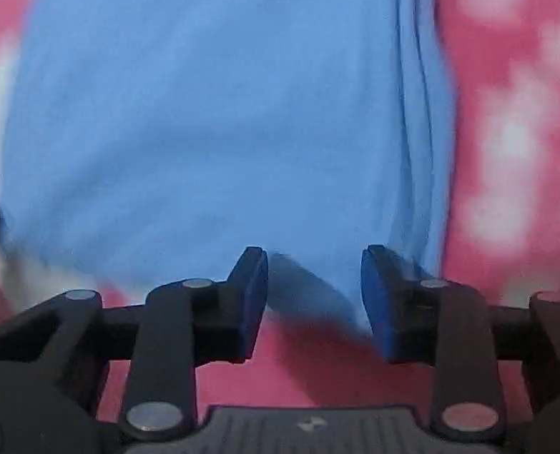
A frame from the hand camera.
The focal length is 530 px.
> Check whether the distance from the camera to the point at <297, 31> exceeds 8.3 cm.
Yes
> Which of the point at <181, 43> or the point at <305, 344> is the shorter distance from the camera?
The point at <305, 344>
> depth from camera for the point at <4, 219>
23.3 cm
